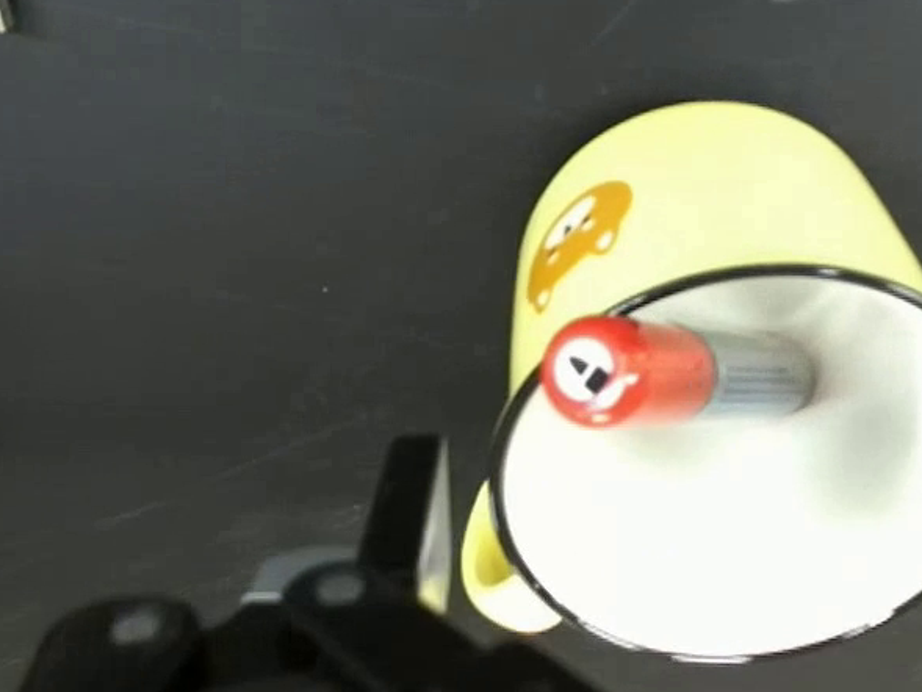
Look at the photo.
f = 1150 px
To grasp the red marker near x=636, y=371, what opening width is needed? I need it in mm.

15 millimeters

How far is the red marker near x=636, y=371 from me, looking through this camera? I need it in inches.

7 inches

